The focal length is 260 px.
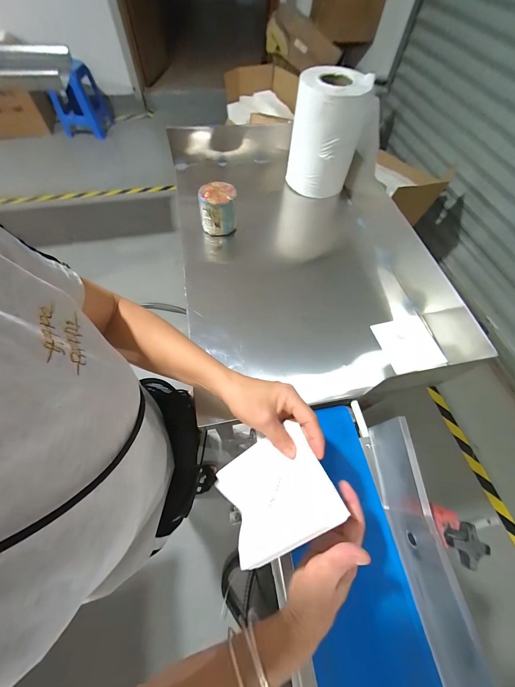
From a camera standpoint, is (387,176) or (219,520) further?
(387,176)

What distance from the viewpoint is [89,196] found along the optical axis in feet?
7.238

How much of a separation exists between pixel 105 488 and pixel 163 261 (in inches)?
63.51

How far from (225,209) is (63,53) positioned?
1.112m

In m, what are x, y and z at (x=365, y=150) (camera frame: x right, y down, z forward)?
(0.278, -0.497, 0.663)

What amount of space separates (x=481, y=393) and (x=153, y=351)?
169.0 cm

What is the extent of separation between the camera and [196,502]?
1.130m

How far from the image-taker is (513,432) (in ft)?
4.189

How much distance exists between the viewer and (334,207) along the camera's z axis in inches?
30.24

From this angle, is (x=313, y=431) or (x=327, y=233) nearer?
(x=313, y=431)

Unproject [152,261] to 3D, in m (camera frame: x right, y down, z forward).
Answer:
(-0.665, -0.521, 1.628)

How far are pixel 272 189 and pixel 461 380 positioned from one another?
4.580 feet

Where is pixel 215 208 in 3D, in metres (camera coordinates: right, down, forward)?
(-0.094, -0.305, 0.579)

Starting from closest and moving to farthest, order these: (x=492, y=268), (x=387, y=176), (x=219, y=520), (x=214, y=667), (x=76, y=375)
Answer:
(x=76, y=375)
(x=214, y=667)
(x=219, y=520)
(x=387, y=176)
(x=492, y=268)

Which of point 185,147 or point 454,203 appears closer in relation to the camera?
point 185,147

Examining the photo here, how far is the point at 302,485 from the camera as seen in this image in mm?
286

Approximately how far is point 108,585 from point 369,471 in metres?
0.399

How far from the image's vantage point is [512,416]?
1.281 meters

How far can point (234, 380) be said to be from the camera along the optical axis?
312 millimetres

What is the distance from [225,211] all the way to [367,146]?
403 millimetres

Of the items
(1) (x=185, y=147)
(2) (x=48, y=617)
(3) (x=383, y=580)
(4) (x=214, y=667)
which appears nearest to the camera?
(2) (x=48, y=617)

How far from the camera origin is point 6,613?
0.440ft

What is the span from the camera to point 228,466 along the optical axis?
328 mm
